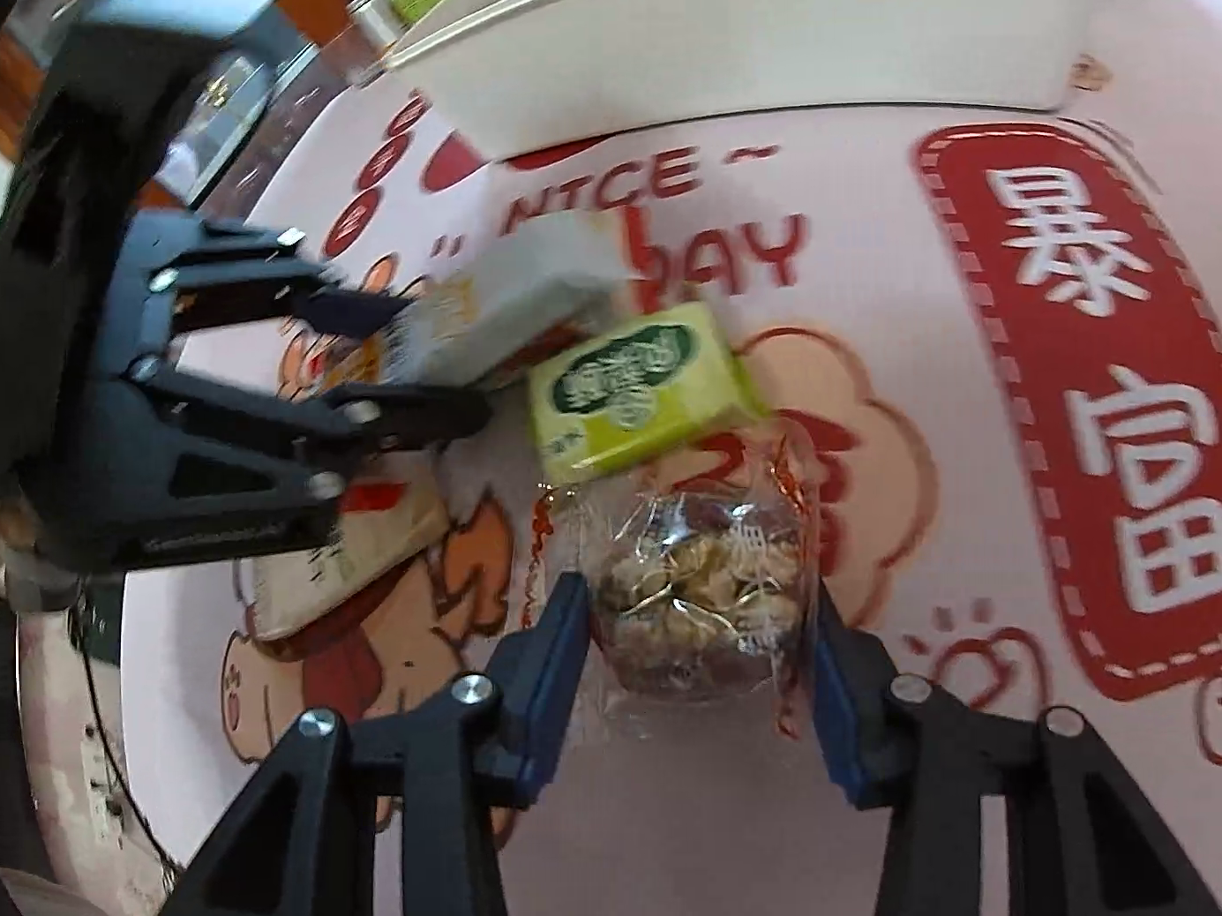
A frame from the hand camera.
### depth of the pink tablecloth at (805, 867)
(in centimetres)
10.3

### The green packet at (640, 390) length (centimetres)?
6.2

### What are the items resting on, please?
A pale pink surface with cartoon prints

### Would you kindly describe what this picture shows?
A dark gripper has its jaws on either side of a clear packet of food, while another gripper reaches toward other small wrapped items near a white container.

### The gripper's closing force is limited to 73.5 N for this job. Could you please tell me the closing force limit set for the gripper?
The gripper's closing force is limited to 73.5 N.

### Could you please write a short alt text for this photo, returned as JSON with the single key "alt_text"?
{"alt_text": "Black gripper jaws around a clear snack packet, with other small packages and a second gripper nearby"}

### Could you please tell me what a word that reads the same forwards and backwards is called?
A palindrome

